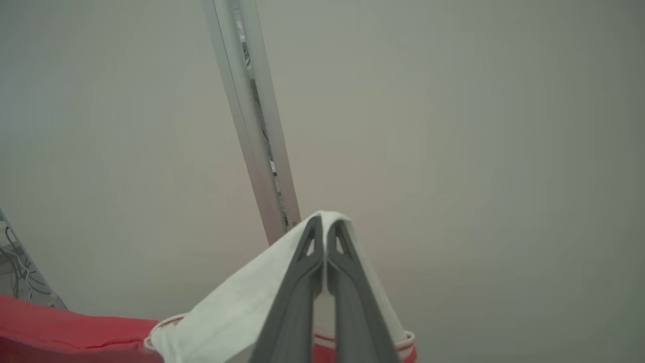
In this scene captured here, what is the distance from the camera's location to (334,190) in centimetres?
38.2

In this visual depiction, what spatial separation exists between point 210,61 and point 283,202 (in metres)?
0.24

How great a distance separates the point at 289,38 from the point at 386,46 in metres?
0.12

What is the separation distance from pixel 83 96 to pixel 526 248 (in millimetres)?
773

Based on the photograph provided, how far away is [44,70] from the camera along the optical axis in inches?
18.54

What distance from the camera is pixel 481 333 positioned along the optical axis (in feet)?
1.25

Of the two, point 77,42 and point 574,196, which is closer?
point 574,196

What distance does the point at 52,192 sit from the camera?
1.965 ft

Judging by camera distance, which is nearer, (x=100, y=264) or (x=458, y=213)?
(x=458, y=213)

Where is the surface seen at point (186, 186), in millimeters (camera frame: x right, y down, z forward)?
(-244, 10, 459)

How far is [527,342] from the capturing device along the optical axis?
36.0 cm

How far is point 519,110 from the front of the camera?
27.3 centimetres

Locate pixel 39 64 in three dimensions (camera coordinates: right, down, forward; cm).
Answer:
(-55.8, -23.4, 46.9)

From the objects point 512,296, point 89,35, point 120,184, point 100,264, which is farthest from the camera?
point 100,264

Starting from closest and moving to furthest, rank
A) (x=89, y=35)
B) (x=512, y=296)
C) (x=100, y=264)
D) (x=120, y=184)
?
(x=512, y=296) → (x=89, y=35) → (x=120, y=184) → (x=100, y=264)

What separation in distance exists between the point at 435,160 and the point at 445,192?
46 mm

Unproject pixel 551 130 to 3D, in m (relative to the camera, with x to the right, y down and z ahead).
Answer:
(0.258, -0.057, 0.269)

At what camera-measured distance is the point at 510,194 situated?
305 millimetres

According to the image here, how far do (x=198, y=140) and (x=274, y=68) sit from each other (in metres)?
0.18

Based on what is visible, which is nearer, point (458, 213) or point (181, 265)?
point (458, 213)

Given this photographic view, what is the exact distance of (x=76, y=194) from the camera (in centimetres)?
57.0

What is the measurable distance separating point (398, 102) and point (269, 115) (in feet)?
0.60

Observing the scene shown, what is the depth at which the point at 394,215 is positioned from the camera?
0.36 meters
